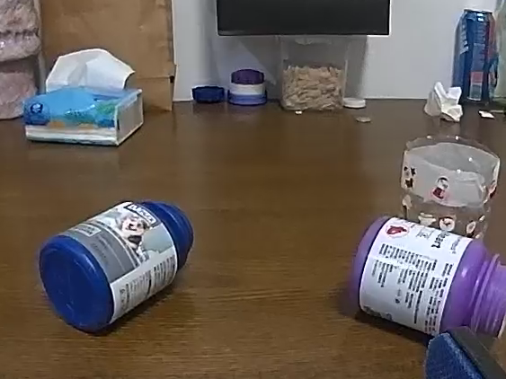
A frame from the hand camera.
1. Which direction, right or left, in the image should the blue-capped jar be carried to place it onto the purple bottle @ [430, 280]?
right
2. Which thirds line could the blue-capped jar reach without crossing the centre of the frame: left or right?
left
